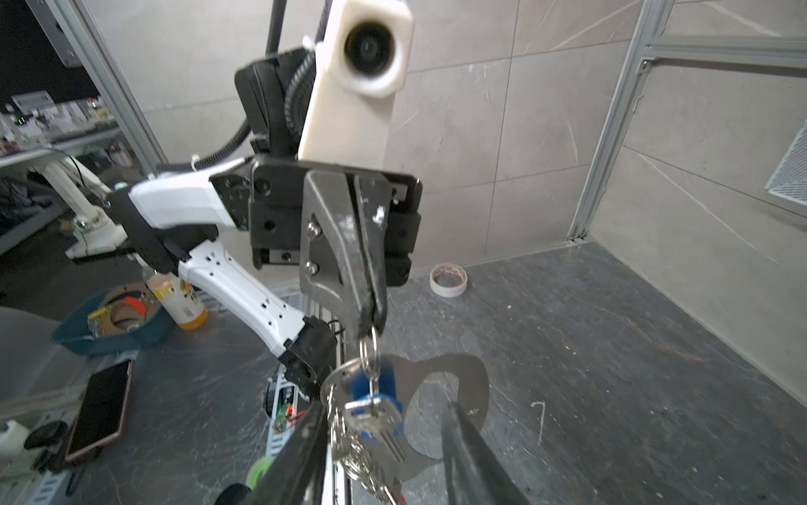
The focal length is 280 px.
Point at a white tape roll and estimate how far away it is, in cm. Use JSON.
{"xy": [447, 269], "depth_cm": 73.3}
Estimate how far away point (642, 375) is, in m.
0.495
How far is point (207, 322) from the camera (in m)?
0.688
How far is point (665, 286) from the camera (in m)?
0.639
